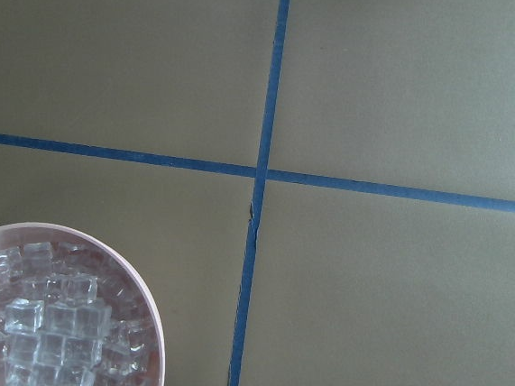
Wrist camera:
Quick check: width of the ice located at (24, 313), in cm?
3 cm
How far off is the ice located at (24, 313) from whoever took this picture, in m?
0.34 m
